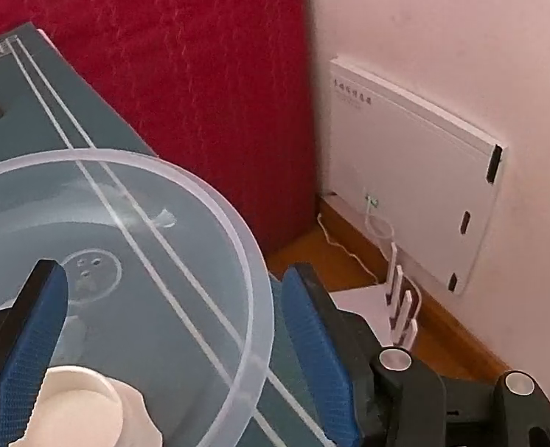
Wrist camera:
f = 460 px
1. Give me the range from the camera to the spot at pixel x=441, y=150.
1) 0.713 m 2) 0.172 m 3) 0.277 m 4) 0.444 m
1
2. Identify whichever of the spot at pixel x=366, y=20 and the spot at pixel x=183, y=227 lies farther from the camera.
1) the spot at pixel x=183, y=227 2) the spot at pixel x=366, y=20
2
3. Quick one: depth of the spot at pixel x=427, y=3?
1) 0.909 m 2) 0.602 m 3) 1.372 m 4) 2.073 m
2
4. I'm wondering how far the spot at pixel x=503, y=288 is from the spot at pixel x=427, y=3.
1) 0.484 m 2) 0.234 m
1
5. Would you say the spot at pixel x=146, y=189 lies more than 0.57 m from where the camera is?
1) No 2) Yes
1
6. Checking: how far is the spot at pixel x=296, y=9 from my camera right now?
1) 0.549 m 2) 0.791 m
2
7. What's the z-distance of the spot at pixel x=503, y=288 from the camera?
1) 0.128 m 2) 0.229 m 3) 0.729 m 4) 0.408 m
3
